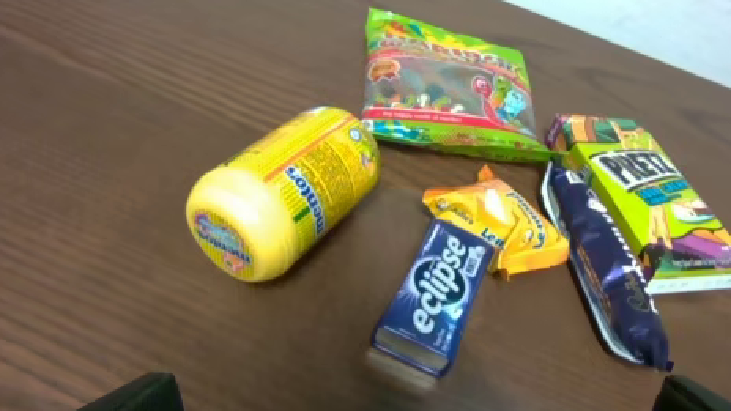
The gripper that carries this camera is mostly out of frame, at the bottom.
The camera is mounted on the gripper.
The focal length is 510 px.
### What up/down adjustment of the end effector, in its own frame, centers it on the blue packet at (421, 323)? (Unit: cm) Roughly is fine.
Move the gripper 7 cm down.

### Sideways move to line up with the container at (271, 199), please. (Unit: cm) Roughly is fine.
6 cm to the left, roughly.

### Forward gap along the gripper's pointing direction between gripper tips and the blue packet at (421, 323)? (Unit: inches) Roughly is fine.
Still 5 in.

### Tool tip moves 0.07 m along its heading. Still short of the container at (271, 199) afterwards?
Yes

